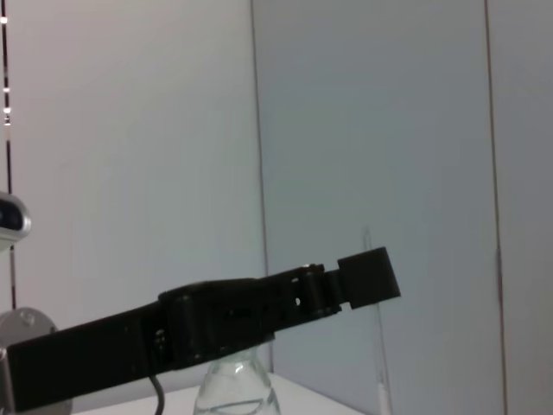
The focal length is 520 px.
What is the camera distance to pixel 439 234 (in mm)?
534

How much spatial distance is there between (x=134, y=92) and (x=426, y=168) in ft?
1.424

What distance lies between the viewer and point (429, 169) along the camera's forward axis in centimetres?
54.2

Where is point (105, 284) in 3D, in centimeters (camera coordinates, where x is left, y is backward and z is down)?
(23.9, -71.4, 10.3)

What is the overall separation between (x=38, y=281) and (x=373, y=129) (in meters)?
0.465

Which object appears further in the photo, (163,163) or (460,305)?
(163,163)

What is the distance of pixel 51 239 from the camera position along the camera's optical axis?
2.259 feet

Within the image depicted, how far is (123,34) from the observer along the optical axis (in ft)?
2.471

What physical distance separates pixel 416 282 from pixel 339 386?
203mm

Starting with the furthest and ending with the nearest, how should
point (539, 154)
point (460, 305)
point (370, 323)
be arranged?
1. point (370, 323)
2. point (460, 305)
3. point (539, 154)

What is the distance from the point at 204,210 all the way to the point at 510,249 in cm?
44.8

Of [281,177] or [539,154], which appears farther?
[281,177]

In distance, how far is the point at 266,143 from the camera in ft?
2.665

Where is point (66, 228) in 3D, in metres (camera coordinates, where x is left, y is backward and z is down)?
(0.285, -0.697, 0.026)

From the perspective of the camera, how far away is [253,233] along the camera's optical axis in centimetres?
81.5

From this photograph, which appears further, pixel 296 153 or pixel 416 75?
pixel 296 153

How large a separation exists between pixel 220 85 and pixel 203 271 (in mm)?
286

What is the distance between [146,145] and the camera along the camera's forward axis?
2.469 ft

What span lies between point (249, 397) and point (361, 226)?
0.342m

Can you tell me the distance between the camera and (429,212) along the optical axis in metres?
0.544

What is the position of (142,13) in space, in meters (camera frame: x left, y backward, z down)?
(0.203, -0.767, -0.284)

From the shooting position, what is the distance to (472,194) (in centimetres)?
50.1

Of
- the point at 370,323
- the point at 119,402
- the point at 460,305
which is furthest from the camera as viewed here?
the point at 119,402
